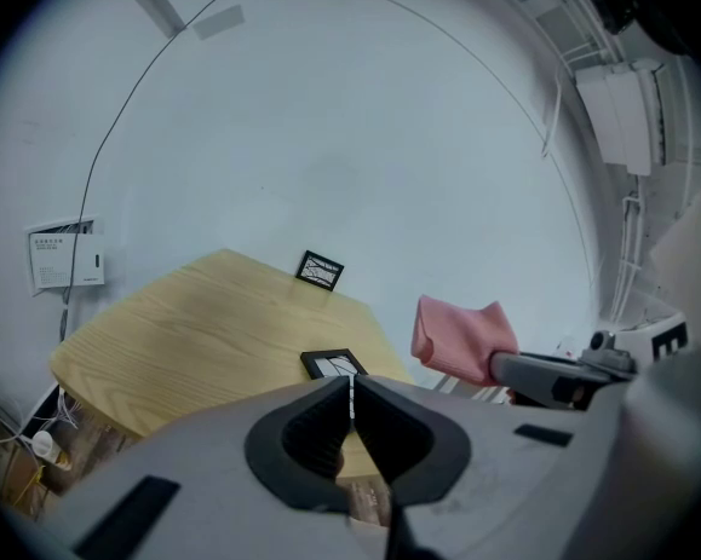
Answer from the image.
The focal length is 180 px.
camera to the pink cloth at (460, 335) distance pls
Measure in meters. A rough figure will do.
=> Approximately 0.16 meters.
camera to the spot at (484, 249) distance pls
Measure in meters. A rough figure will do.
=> Approximately 0.78 meters.
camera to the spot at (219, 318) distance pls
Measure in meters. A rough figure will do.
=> Approximately 0.28 meters.
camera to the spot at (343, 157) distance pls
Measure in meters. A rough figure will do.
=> Approximately 0.55 meters.
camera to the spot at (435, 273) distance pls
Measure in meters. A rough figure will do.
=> Approximately 0.77 meters.
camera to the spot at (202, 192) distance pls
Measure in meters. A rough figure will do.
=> Approximately 0.49 meters.
